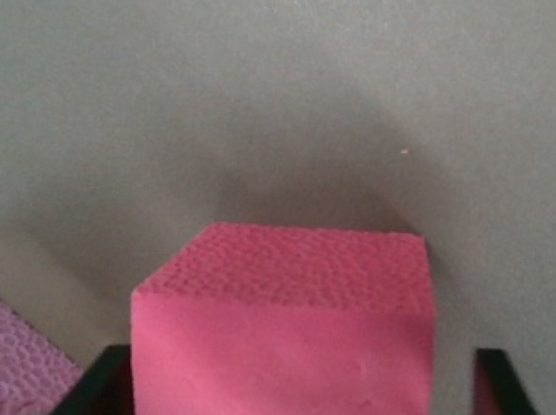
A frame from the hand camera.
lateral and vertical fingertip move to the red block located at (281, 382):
Left: 0 cm, up: 2 cm
